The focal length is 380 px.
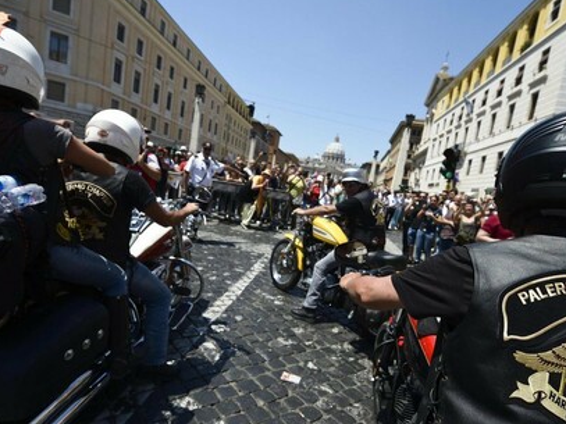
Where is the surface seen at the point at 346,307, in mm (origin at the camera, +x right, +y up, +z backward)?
(782, -1175, -4492)

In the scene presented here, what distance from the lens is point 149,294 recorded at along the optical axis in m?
2.90

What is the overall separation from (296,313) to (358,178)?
6.12 ft

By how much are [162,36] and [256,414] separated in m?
49.5

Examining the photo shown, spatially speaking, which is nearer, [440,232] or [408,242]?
[440,232]

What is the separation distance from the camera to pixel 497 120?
29800mm

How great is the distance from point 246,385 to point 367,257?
1470 mm

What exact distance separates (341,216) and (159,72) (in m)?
46.2

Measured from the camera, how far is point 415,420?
1263mm

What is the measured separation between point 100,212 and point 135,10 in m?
43.9

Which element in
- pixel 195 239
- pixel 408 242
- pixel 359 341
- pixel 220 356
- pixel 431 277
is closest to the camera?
pixel 431 277

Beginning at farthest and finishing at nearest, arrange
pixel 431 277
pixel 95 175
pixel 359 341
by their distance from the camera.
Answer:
1. pixel 359 341
2. pixel 95 175
3. pixel 431 277

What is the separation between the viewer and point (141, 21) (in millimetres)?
40463

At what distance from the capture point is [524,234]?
1.30 m

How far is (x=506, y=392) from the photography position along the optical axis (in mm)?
961

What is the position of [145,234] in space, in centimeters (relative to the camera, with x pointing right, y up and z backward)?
(-128, -22, -359)

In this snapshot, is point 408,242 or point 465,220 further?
point 408,242

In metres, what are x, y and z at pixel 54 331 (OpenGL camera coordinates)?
(-1.14, -0.60, -1.90)

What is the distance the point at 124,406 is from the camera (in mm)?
2639

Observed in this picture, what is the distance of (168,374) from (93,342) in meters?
1.02

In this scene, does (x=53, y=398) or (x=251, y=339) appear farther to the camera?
(x=251, y=339)

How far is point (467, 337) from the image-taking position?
41.4 inches

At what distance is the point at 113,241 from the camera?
103 inches
